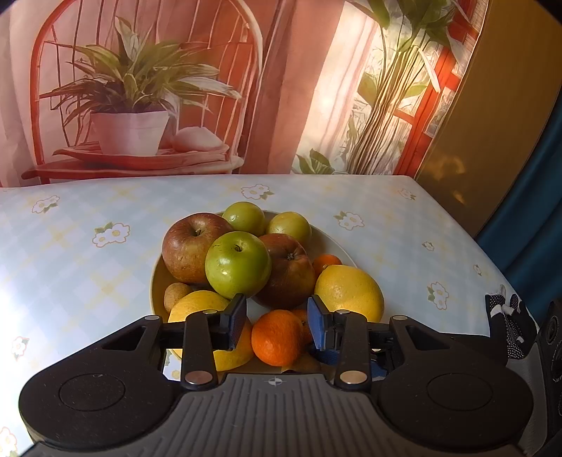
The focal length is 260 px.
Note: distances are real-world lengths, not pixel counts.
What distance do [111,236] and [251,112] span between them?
1.022ft

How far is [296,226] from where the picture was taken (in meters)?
0.25

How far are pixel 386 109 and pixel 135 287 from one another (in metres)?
0.57

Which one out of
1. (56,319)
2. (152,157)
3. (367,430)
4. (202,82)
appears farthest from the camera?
(152,157)

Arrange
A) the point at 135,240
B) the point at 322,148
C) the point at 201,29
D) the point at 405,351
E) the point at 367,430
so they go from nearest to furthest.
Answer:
1. the point at 367,430
2. the point at 405,351
3. the point at 135,240
4. the point at 201,29
5. the point at 322,148

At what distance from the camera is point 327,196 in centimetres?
39.4

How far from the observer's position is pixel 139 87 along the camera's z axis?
320mm

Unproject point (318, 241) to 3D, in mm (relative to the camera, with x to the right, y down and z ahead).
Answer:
(46, 4, 280)

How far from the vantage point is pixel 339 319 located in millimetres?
105

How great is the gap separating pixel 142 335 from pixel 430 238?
0.42 meters

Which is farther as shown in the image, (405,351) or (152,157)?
(152,157)

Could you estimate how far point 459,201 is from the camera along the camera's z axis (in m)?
0.65

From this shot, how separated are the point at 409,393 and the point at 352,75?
0.52 meters

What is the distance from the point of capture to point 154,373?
5.7cm

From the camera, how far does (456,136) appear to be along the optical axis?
54.9cm

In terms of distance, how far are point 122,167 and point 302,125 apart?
35.0 centimetres

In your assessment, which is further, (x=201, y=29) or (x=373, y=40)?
(x=373, y=40)

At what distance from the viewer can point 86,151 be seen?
361 millimetres

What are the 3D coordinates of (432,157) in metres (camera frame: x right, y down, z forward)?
(0.439, -0.224, 0.614)

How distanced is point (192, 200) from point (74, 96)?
0.933 feet

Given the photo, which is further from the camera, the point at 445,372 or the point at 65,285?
the point at 65,285

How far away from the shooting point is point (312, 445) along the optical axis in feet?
0.13

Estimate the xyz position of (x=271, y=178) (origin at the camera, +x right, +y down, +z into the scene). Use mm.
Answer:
(-6, -92, 403)
